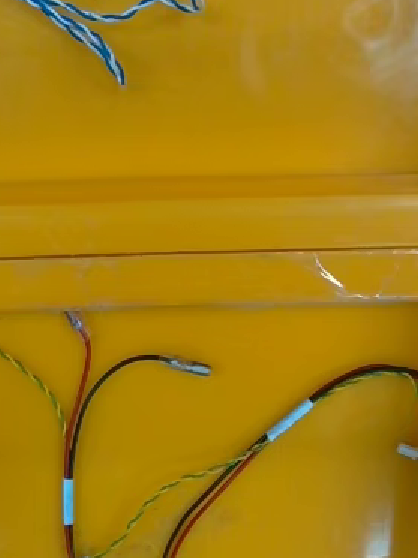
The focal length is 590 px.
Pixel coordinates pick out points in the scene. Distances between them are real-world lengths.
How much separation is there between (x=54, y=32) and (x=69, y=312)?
4.08 inches

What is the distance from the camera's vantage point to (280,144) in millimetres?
235

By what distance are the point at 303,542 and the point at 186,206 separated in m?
0.178

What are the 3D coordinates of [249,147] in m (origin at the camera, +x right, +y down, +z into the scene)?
(0.015, -0.049, 0.233)

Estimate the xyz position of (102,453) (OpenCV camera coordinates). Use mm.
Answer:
(-46, 76, 250)

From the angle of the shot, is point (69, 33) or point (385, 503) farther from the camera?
point (385, 503)

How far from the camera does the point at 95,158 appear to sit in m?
0.228

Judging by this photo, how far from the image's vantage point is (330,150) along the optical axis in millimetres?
237

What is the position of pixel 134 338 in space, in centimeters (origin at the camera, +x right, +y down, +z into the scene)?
(-3.1, 2.5, 24.2)

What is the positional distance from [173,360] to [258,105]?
104 mm

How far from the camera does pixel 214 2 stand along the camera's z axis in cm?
22.3

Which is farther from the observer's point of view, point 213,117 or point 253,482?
point 253,482

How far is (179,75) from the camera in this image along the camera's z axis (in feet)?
0.742

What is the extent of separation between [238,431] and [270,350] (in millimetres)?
38

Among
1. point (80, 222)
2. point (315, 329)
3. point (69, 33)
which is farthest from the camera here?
point (315, 329)

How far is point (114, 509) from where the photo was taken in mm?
255

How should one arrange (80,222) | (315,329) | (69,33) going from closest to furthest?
(80,222) < (69,33) < (315,329)

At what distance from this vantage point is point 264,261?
6.94 inches

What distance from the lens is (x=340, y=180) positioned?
0.233 meters

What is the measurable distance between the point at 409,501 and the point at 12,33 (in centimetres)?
25.4

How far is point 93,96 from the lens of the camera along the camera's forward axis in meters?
0.224

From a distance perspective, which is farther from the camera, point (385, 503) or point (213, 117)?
point (385, 503)
